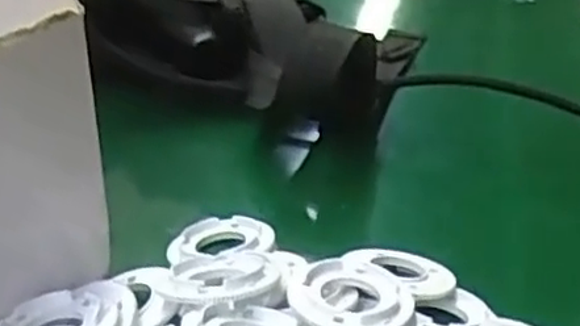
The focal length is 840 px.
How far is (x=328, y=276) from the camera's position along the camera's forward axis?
30.6 cm

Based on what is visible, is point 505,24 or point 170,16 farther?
point 505,24

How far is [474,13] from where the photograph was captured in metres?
0.599

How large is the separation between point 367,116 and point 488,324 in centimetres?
17.8

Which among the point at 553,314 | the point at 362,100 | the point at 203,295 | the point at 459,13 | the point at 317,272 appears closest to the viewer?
the point at 203,295

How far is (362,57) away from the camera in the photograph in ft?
1.364

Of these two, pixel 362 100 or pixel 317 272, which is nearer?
pixel 317 272

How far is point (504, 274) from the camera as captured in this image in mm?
643

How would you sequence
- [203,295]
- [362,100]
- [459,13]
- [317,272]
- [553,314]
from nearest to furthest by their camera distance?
[203,295] < [317,272] < [362,100] < [459,13] < [553,314]

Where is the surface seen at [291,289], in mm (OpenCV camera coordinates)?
(0, 45, 293)

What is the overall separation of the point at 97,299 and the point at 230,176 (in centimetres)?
19.5

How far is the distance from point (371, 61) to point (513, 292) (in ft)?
1.016

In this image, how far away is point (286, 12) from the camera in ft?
1.367

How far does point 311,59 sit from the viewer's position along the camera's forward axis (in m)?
0.414

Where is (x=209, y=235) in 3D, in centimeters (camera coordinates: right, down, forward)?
(-3.4, 3.1, 35.2)

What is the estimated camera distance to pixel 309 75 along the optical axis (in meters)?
0.419

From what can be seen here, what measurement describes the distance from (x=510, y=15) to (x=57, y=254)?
0.404m

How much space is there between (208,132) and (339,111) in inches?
2.84

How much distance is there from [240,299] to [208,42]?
0.219 meters

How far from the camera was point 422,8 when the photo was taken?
1.932 ft

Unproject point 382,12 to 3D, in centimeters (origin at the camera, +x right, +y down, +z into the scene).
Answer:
(14.8, -24.2, 134.5)

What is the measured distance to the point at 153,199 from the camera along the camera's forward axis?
0.506 meters

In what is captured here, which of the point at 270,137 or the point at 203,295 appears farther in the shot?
the point at 270,137
